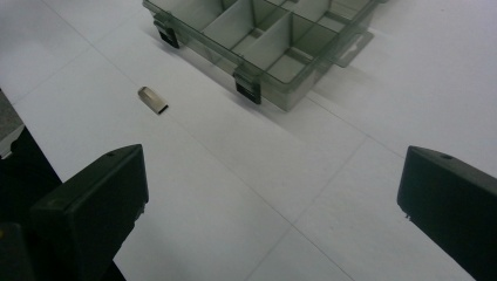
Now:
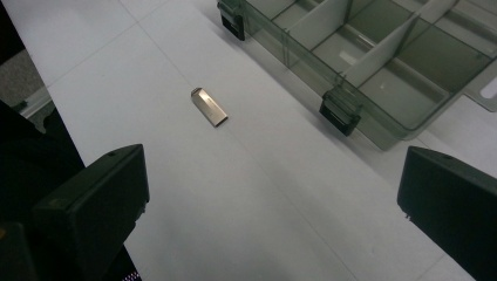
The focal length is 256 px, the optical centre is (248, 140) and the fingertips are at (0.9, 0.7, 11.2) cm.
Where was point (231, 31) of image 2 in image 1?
[168, 42]
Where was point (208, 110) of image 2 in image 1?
[152, 102]
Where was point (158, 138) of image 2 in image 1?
[112, 131]
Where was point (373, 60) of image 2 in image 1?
[266, 45]
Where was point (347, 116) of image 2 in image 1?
[249, 85]
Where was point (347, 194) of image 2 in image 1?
[263, 148]
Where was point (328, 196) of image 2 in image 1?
[248, 151]
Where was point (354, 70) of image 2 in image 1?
[251, 52]
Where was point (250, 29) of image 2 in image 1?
[182, 39]
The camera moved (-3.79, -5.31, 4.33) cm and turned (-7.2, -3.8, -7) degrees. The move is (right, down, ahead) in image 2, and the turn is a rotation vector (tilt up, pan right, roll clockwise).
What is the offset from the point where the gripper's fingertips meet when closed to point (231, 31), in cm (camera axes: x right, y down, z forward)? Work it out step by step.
Match in image 1: (168, 42)
Lens distortion: small
Without the rotation = (168, 42) rotated by (7.2, 3.8, 7) degrees = (197, -3)
Disparity in x = 197 - 231 = -34 px
Pixels from centre = 197 - 248 = -51 px
Depth = (focal length * move right - pixels from centre * move ahead) / disparity = (256 * (-3.79) - (-51) * 4.33) / (-34) = (-970.24 - (-220.83)) / (-34) = -749.41 / (-34) = 22.0 cm
Right of the camera = (x - centre x) * depth / focal length = (231 - 248) * 22.0 / 256 = -1.5 cm
Down from the camera = (y - centre y) * depth / focal length = (31 - 140) * 22.0 / 256 = -9.4 cm
Offset = (right, down, depth) - fingertips = (-1.5, -9.4, 22.0) - (0.9, 0.7, 11.2) = (-2.4, -10.1, 10.8) cm
Between the fingers? no
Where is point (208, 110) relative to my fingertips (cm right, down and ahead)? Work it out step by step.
Match in image 1: (152, 102)
Lens distortion: small
Without the rotation = (152, 102) rotated by (7.2, 3.8, 7) degrees = (176, 59)
Disparity in y = 59 - 110 = -51 px
Pixels from centre = 59 - 140 = -81 px
Depth = (focal length * move down - pixels from centre * move ahead) / disparity = (256 * (-5.31) - (-81) * 4.33) / (-51) = (-1359.36 - (-350.73)) / (-51) = -1008.63 / (-51) = 19.8 cm
Right of the camera = (x - centre x) * depth / focal length = (208 - 248) * 19.8 / 256 = -3.1 cm
Down from the camera = (y - centre y) * depth / focal length = (110 - 140) * 19.8 / 256 = -2.3 cm
Offset = (right, down, depth) - fingertips = (-3.1, -2.3, 19.8) - (0.9, 0.7, 11.2) = (-4.0, -3.0, 8.6) cm
Between the fingers? no
